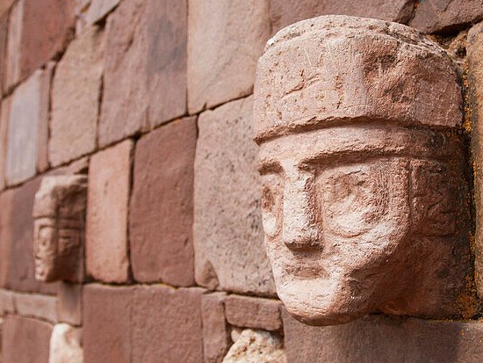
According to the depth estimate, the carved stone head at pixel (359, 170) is 61.0 cm from the camera.
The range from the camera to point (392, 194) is 60.4 cm.
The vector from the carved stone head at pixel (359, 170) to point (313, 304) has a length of 13.3 cm.
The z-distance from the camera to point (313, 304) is 61.7 cm.
